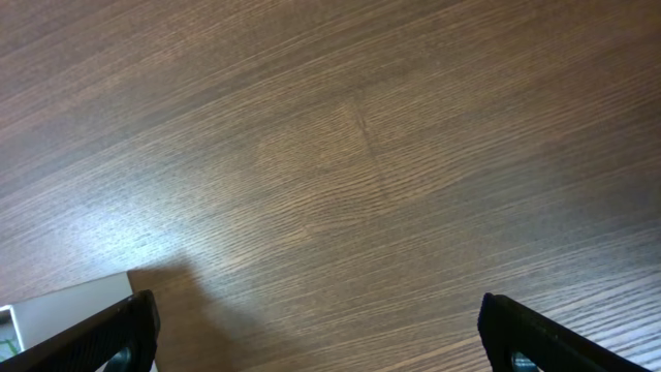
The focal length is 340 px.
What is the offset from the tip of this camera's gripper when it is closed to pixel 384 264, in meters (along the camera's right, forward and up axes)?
(0.048, 0.185, -0.031)

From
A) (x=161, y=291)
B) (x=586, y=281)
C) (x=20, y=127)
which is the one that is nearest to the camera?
(x=586, y=281)

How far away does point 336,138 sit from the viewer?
0.958 feet

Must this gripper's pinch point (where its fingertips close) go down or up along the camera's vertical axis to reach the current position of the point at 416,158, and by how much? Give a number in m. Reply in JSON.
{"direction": "up", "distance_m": 0.057}

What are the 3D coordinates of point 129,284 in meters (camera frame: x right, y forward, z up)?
(-0.182, 0.306, -0.092)

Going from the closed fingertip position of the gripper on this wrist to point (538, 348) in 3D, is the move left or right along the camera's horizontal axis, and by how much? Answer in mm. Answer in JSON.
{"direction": "right", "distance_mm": 46}

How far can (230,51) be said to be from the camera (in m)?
0.309

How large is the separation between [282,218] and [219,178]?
0.226 ft

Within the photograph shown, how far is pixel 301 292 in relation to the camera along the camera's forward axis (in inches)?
11.31

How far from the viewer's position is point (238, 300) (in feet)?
0.964

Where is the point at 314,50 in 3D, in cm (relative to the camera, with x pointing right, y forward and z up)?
(-1.2, 29.9, 12.1)

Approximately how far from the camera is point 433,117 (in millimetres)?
283

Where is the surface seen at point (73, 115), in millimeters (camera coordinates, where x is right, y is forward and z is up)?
(-249, 326, 68)

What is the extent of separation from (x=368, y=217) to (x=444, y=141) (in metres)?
0.091

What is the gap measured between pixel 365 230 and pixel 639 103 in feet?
0.787

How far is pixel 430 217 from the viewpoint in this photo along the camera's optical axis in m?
0.278

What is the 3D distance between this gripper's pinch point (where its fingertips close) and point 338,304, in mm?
199

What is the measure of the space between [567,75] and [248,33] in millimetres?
277

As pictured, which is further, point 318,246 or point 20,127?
point 20,127

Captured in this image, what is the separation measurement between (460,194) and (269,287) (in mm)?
180

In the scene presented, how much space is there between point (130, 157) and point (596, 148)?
40.5 centimetres

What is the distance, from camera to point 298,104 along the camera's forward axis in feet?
0.978

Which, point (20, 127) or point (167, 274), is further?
point (20, 127)

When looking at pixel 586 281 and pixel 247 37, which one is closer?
pixel 586 281

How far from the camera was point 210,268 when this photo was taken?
0.299 meters

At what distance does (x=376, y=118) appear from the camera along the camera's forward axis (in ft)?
0.947

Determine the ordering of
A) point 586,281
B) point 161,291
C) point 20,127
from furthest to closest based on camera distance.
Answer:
1. point 20,127
2. point 161,291
3. point 586,281
